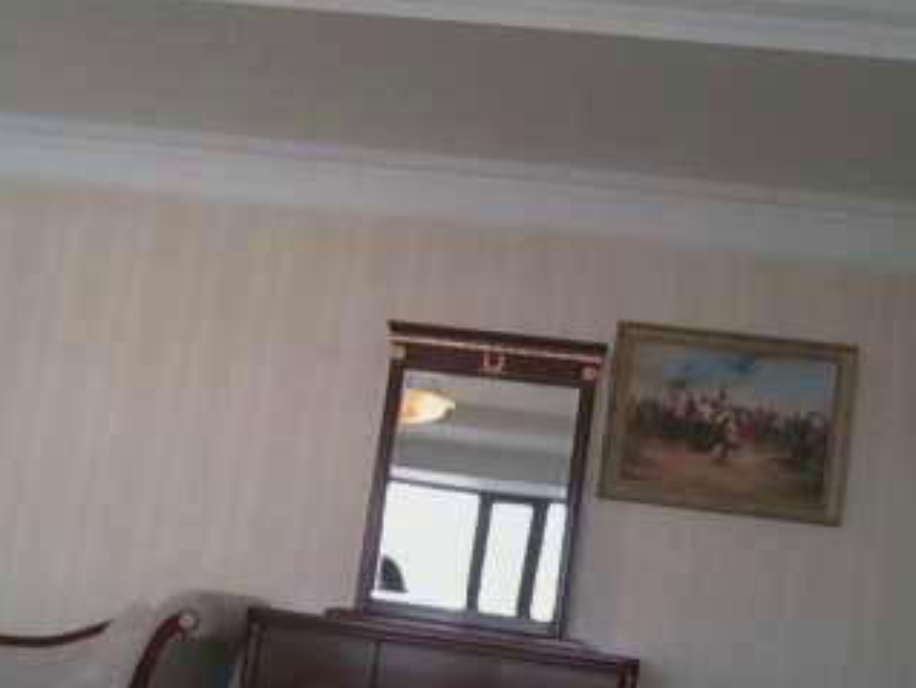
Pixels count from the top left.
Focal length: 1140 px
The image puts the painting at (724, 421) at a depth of 3.75m.
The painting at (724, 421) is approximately 0.78m in width.
